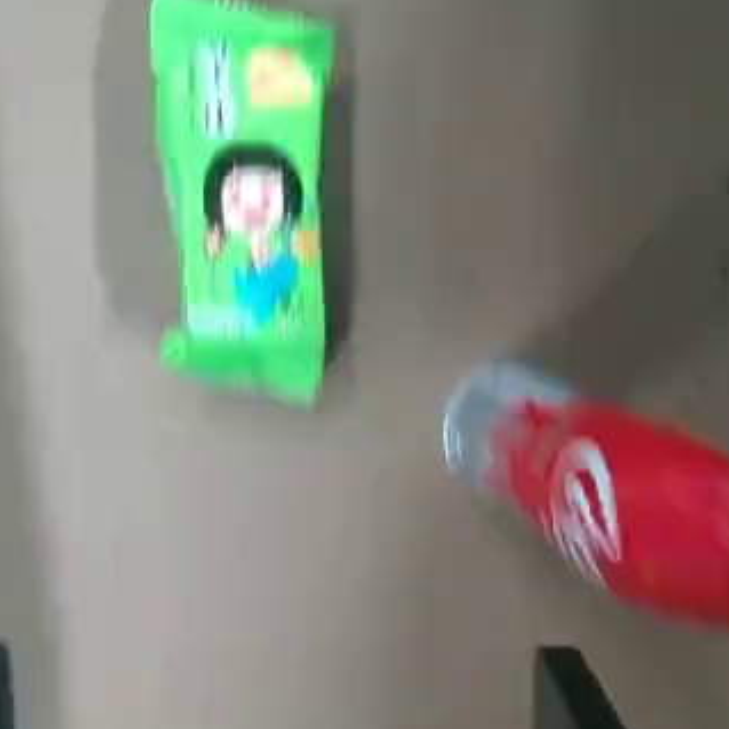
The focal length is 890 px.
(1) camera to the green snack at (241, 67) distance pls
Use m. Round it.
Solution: Roughly 0.28 metres from the viewpoint.
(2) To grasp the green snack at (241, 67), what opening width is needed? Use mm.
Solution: That'd be about 48 millimetres.
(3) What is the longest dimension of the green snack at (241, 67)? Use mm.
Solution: It's about 127 millimetres long.
